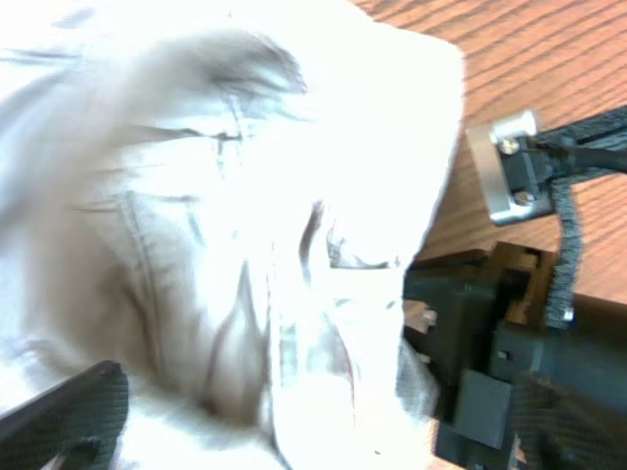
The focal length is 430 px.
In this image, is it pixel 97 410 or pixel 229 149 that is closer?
pixel 97 410

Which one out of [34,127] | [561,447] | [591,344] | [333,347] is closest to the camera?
[561,447]

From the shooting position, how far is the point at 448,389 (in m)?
0.16

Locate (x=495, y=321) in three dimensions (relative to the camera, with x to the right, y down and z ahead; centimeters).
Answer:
(6.9, 3.3, 15.8)

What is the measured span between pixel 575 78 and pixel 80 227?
0.952 ft

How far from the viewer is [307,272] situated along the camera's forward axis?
214 mm

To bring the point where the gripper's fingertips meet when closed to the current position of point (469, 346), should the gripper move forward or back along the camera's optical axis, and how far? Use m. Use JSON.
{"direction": "forward", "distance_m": 0.066}

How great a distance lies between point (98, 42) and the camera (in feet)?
0.53

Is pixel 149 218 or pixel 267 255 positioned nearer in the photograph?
pixel 149 218

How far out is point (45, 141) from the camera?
6.55 inches

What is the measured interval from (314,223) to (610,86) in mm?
223

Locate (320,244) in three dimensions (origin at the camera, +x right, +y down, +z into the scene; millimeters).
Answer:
(4, 5, 215)

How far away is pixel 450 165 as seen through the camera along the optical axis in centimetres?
23.7

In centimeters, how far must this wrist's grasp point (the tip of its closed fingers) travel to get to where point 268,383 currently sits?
12.4

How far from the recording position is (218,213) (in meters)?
0.18

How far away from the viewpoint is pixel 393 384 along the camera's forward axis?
200mm

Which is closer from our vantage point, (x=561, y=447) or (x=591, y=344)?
(x=561, y=447)

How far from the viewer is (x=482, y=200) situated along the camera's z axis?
255 mm

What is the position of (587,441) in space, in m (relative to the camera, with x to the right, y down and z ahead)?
(0.046, 0.035, 0.069)

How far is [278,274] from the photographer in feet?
0.70

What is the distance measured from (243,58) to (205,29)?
0.056 feet

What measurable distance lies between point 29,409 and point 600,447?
9.3 centimetres

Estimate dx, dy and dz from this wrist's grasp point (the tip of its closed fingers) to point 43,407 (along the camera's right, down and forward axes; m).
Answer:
(-0.046, -0.005, -0.025)

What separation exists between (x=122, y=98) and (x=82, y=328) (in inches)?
3.79

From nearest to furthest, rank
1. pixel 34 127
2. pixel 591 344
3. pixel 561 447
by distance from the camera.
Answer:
pixel 561 447
pixel 591 344
pixel 34 127

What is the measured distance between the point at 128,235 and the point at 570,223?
16.7 centimetres

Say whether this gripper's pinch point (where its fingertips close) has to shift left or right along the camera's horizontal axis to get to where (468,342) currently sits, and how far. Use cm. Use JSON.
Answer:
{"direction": "right", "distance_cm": 5.8}
